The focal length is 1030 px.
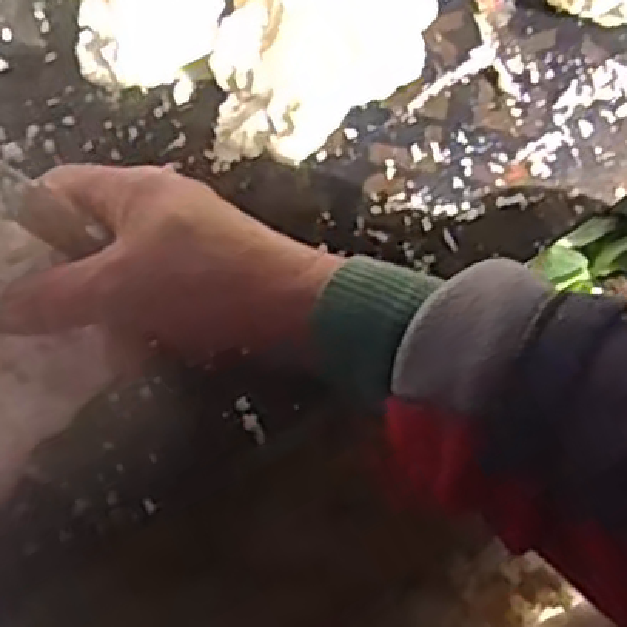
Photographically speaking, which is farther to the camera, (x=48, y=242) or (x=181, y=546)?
(x=181, y=546)

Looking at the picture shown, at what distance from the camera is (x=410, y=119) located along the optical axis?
50.1 centimetres

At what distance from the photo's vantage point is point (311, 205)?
494 mm

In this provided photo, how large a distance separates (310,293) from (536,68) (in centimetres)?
21.5

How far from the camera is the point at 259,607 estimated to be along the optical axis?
0.627 metres

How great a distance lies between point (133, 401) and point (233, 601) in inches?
8.00

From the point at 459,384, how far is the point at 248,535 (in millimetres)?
325

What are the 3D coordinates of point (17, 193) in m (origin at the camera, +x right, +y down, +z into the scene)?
(-0.116, -0.047, 0.413)

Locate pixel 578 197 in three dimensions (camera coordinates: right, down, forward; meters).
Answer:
(0.129, -0.056, 0.496)

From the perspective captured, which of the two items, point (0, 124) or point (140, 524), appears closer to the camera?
point (0, 124)

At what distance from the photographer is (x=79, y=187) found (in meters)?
0.407

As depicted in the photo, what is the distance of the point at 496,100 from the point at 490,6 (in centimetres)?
4.8

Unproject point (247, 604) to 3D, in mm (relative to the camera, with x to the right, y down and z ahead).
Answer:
(-39, 176, 628)

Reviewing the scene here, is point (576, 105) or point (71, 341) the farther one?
point (576, 105)

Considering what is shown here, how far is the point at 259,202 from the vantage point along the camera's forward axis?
1.630 ft

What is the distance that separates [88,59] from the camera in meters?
0.475

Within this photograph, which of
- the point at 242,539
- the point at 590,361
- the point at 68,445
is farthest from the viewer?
the point at 242,539

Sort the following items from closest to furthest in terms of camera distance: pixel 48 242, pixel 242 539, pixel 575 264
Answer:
1. pixel 48 242
2. pixel 242 539
3. pixel 575 264

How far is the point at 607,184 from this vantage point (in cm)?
50.2

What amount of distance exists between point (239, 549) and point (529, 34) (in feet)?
1.118

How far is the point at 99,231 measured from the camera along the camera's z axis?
0.409 m

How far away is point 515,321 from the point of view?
0.339 metres

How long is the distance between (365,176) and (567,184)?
0.323ft
